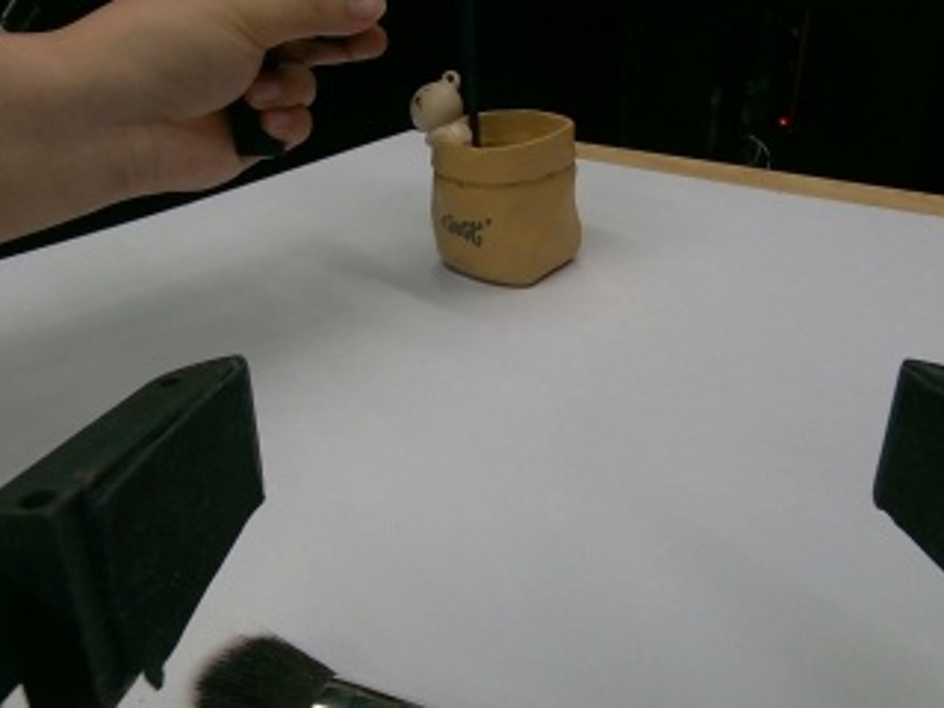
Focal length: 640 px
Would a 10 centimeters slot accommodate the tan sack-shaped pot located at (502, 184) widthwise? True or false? true
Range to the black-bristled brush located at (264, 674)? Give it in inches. 6.5 inches
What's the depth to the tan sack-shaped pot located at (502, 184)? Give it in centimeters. 31.8 centimeters
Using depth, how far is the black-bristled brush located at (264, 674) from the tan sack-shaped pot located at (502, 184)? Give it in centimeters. 23.5 centimeters
